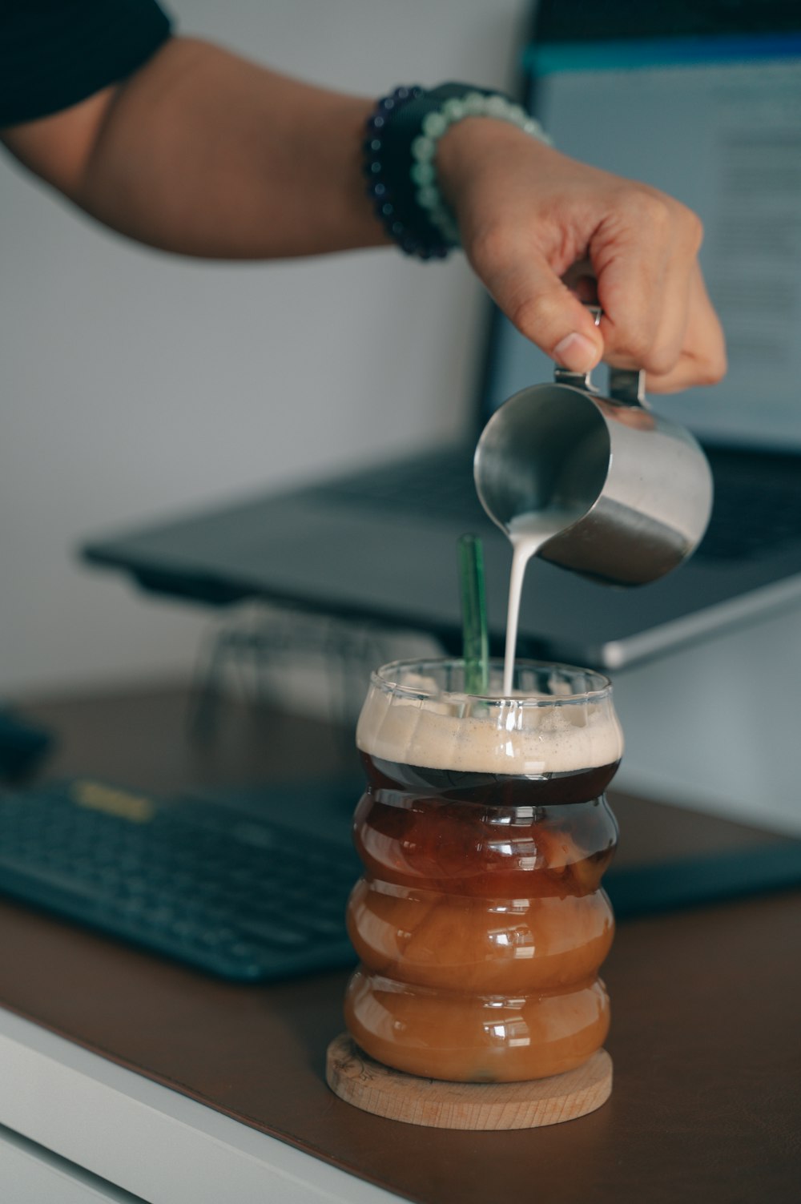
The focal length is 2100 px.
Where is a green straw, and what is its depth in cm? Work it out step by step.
Location: (473, 614)
Edges: (468, 535), (477, 692)
Size in the image = √((477 − 468)² + (692 − 535)²) = 157 px
Real size ≈ 4.5 cm
Distance from the camera = focal length × real size / size in the image = 2100 × 4.5 / 157 = 60.2 cm
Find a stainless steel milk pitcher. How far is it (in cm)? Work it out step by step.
Location: (597, 476)
Edges: (490, 418), (700, 536)
Size in the image = √((700 − 490)² + (536 − 418)²) = 241 px
Real size ≈ 6.9 cm
Distance from the camera = focal length × real size / size in the image = 2100 × 6.9 / 241 = 60.1 cm
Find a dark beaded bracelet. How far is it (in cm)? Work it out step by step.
Location: (417, 158)
Edges: (390, 237), (458, 83)
Size in the image = √((458 − 390)² + (237 − 83)²) = 168 px
Real size ≈ 5.8 cm
Distance from the camera = focal length × real size / size in the image = 2100 × 5.8 / 168 = 72.5 cm
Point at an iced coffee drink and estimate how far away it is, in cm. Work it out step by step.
Location: (483, 871)
Edges: (472, 1080), (494, 665)
Size in the image = √((494 − 472)² + (1080 − 665)²) = 416 px
Real size ≈ 11.1 cm
Distance from the camera = focal length × real size / size in the image = 2100 × 11.1 / 416 = 56.0 cm
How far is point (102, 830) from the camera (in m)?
0.774
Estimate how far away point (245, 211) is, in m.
0.825
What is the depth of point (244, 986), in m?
0.647
